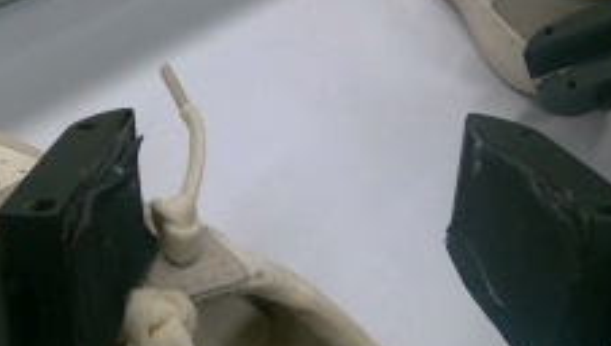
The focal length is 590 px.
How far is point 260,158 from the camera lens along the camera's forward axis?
208 millimetres

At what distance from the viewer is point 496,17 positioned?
259 mm

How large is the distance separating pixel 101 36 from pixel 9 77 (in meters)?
0.040

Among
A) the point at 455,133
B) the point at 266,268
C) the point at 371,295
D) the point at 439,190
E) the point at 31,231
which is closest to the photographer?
the point at 31,231

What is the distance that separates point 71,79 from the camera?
21.0 centimetres

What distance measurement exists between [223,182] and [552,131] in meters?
0.146

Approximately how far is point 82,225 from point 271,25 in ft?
0.638

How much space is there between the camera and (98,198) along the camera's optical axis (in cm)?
7.9

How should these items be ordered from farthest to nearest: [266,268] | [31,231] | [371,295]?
[371,295] → [266,268] → [31,231]

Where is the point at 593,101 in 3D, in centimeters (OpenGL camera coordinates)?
(10.3, 2.6, -21.9)

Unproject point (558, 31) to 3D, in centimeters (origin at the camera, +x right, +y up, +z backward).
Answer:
(9.4, 5.3, -22.6)

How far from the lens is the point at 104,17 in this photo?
234 mm

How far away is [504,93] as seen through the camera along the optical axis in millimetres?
264

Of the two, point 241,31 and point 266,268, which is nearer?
point 266,268

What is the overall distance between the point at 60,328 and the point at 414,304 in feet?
0.439

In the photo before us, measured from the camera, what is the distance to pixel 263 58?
0.241 m

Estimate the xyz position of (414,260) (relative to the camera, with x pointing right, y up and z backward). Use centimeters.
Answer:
(3.6, -2.9, -19.8)

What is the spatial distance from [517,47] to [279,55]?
0.101m

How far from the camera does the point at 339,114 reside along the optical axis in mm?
231

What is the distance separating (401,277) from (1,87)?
152 millimetres

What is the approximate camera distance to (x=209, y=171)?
200 mm

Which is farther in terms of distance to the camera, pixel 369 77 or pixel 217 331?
pixel 369 77

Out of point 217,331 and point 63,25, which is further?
point 63,25
